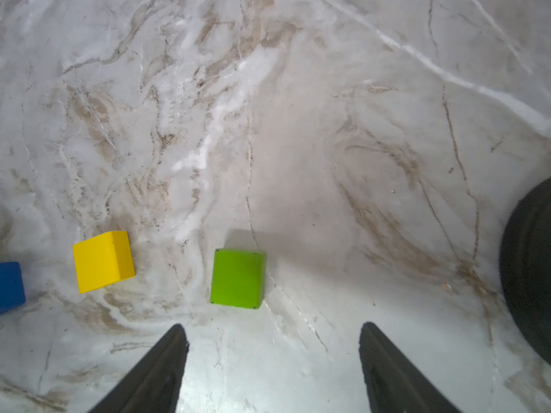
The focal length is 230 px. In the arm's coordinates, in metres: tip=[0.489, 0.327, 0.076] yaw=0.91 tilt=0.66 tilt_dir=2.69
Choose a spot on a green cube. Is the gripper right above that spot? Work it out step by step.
Green cube: pixel (238, 278)
Where the gripper would land: (284, 305)
Error right in the picture ≈ -0.024 m
Error up in the picture ≈ 0.017 m
Picture right, in the arm's axes = (cos(yaw), sin(yaw)) = (cos(0.91), sin(0.91)) = (0.614, 0.790)
Picture up, in the arm's axes = (-sin(yaw), cos(yaw)) = (-0.790, 0.614)
Move = error right × picture right + error up × picture up = -0.024 × (0.614, 0.790) + 0.017 × (-0.790, 0.614) = (-0.028, -0.009) m
New position = tip + move = (0.489, 0.327) + (-0.028, -0.009) = (0.461, 0.318) m
Distance to move = √((-0.028)² + (-0.009)²) = 0.029 m
Lined up (within 0.02 m)? 0.029 ≥ 0.02, so no
